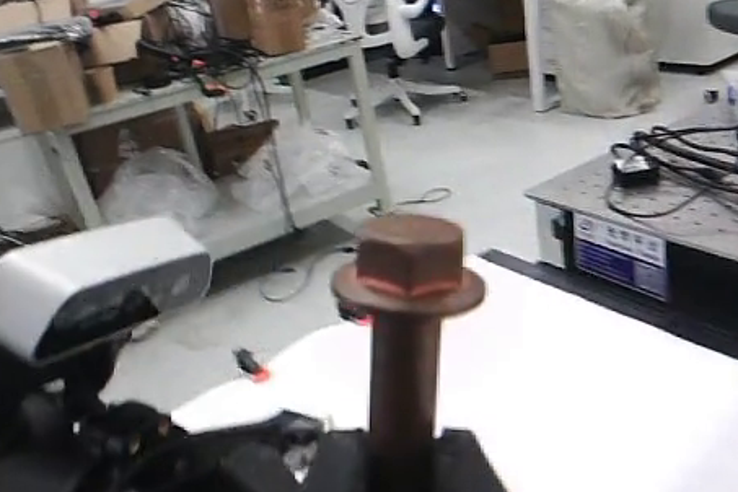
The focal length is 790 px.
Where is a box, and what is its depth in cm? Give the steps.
Location: (39, 77)
Edge pixels: (30, 46), (50, 130)
Size in the image = sqrt((50 - 30)**2 + (130 - 46)**2) = 86 px
Real size ~ 21.0 cm
Depth = focal length * real size / size in the image = 790 * 21.0 / 86 = 192.9 cm
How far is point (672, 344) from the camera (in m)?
0.715
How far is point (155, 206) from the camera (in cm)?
253.1
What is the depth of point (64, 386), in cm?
23.2
